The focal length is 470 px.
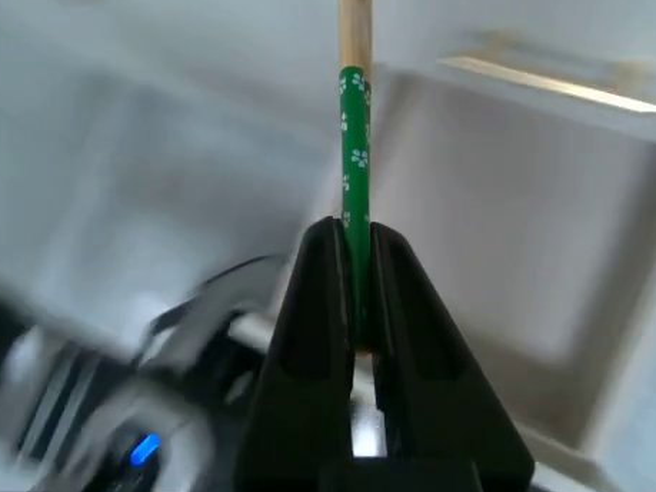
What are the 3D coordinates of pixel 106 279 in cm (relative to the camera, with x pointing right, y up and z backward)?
(-58.6, -8.9, -122.5)

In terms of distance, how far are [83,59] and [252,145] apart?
461 mm

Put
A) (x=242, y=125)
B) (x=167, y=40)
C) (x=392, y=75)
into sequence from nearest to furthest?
1. (x=392, y=75)
2. (x=167, y=40)
3. (x=242, y=125)

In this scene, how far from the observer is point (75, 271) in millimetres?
1251

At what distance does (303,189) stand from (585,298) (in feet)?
2.166

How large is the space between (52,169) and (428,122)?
102.0 centimetres

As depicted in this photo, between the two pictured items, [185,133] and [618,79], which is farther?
[185,133]

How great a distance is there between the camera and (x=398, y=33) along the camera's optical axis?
1.406 feet

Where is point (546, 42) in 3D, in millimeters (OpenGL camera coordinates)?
(161, 151, -348)

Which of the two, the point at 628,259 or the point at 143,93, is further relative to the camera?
the point at 143,93

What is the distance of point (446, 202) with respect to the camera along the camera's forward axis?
620mm

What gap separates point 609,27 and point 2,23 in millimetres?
1109

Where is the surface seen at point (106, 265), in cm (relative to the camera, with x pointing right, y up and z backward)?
(-58.8, -5.1, -122.9)

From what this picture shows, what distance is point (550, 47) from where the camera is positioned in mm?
351

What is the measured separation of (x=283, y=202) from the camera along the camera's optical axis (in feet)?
3.587

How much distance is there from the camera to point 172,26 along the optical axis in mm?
686

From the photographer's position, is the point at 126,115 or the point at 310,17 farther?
the point at 126,115

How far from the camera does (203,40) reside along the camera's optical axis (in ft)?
2.276

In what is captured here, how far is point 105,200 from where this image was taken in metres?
1.246

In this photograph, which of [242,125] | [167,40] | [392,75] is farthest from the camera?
[242,125]

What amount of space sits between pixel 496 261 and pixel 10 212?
1139 mm

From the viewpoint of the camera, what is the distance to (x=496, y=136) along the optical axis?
579mm

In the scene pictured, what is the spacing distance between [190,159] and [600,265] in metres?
0.940
